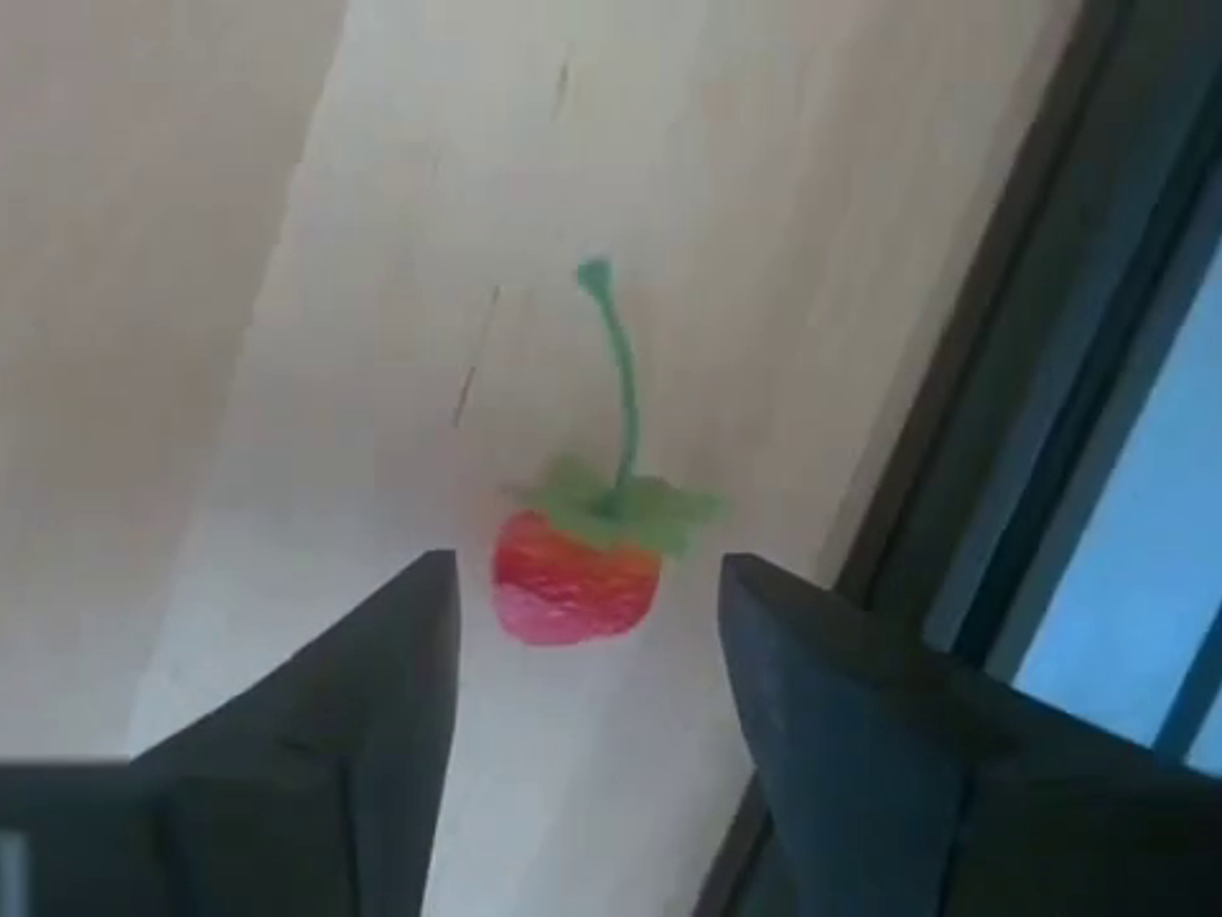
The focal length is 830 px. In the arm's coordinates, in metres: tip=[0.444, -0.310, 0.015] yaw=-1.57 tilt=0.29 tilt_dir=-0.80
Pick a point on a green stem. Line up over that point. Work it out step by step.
Green stem: at (627, 398)
Spot straight below the gripper: (547, 569)
Error right in the picture ~ 0.013 m
Error up in the picture ~ 0.025 m
Picture right, in the arm's axes = (cos(yaw), sin(yaw)) = (cos(-1.57), sin(-1.57)) = (0.001, -1.000)
Picture up, in the arm's axes = (-sin(yaw), cos(yaw)) = (1.000, 0.001)
Move = error right * picture right + error up * picture up = 0.013 * (0.001, -1.000) + 0.025 * (1.000, 0.001) = (0.025, -0.013) m
New position = tip + move = (0.444, -0.310) + (0.025, -0.013) = (0.469, -0.323) m
Length of the move = sqrt(0.025**2 + (-0.013)**2) = 0.028 m
Already lined up (within 0.02 m)? 0.028 >= 0.02, so no
